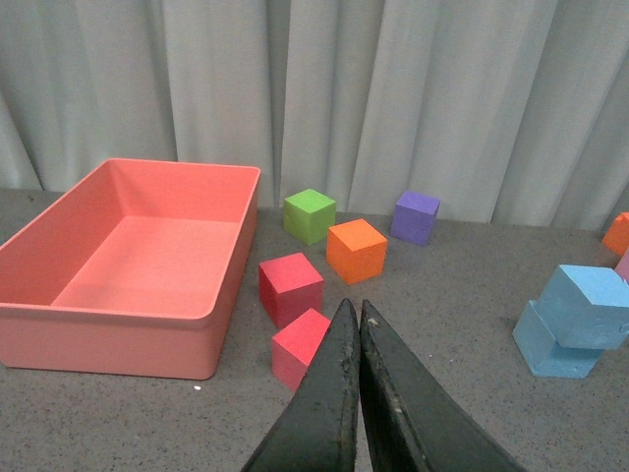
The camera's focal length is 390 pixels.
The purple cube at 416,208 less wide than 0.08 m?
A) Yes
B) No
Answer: A
